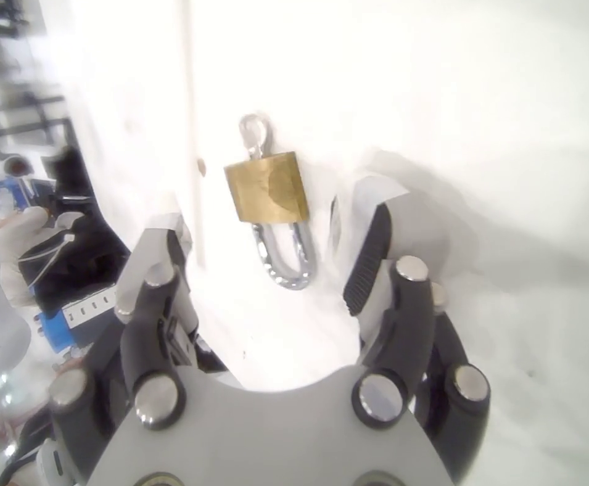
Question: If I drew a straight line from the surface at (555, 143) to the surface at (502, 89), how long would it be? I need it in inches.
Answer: 0.7 in

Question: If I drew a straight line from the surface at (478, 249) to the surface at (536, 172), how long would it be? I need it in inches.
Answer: 1.1 in

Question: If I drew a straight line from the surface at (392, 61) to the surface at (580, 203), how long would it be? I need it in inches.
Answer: 2.5 in

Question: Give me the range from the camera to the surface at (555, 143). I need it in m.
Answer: 0.070 m

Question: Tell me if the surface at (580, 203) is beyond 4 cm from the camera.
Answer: yep

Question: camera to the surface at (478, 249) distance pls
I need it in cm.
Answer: 9.6 cm

